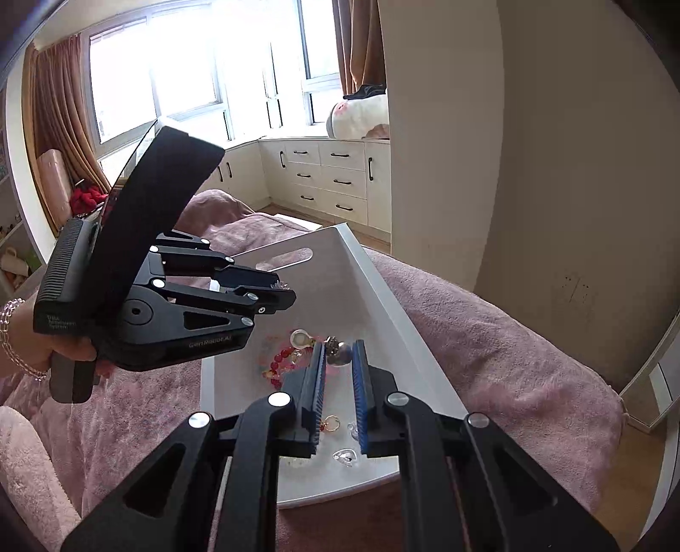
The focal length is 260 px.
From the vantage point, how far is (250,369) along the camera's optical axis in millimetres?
290

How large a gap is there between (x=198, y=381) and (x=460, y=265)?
859 millimetres

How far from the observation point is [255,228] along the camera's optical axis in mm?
576

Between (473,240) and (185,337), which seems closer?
(185,337)

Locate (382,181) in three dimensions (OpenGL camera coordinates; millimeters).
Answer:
(222, 530, -1287)

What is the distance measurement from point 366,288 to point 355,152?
1249mm

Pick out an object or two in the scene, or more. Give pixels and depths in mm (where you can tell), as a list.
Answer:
- small gold ring (330,422)
- fluffy pink cushion (25,467)
- pale drop (301,339): 133 mm
- red bead bracelet (282,354)
- white bin (382,297): 227 mm

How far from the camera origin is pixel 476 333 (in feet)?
0.94

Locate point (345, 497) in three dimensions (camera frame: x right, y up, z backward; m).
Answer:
(0.005, -0.193, -0.176)

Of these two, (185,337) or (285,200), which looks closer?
(185,337)

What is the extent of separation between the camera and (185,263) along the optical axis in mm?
162

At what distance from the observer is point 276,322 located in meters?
0.35

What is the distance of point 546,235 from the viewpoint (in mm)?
646

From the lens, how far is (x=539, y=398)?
20.2 cm

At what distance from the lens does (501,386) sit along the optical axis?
9.13 inches

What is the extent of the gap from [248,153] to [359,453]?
6.971 ft

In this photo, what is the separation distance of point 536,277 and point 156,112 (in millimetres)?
2834

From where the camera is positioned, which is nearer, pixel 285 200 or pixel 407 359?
pixel 407 359
